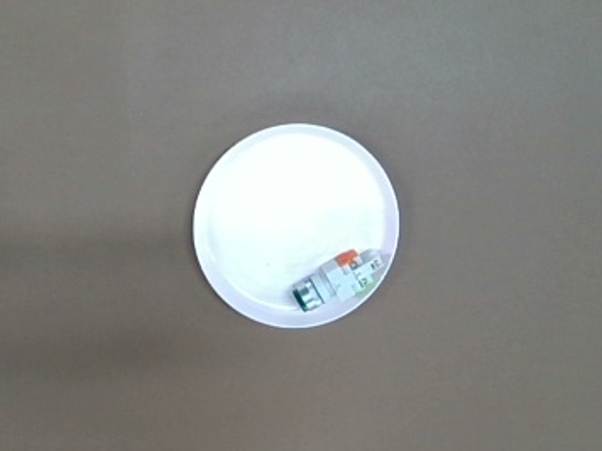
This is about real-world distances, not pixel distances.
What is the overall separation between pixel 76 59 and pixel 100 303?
22.2 centimetres

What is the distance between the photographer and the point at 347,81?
1.967 feet

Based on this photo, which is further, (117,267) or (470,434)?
(470,434)

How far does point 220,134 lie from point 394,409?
0.314 m

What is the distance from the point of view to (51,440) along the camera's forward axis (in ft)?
2.012

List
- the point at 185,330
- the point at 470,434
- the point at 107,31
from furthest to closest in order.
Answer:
the point at 470,434 > the point at 185,330 > the point at 107,31

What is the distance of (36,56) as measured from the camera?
569 mm

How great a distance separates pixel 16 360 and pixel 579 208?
54.9 cm

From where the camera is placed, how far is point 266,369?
0.626 meters

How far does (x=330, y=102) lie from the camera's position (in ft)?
1.968

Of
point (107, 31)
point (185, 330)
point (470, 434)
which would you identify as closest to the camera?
point (107, 31)

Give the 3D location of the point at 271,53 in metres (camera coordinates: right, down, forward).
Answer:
(-0.028, -0.150, 0.590)

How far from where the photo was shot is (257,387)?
627mm

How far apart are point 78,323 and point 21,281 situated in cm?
6.7

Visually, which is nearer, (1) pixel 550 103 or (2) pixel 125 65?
(2) pixel 125 65

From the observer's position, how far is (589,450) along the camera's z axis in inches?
26.37

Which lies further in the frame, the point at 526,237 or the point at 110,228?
the point at 526,237

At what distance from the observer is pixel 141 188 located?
0.593 m

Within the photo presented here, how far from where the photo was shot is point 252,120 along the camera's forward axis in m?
0.595

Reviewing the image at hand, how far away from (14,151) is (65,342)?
0.186m

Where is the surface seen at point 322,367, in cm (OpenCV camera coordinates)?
(2.0, 13.8, 63.1)

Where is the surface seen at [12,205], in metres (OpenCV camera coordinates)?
(-0.267, -0.020, 0.582)

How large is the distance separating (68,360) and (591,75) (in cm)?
54.3
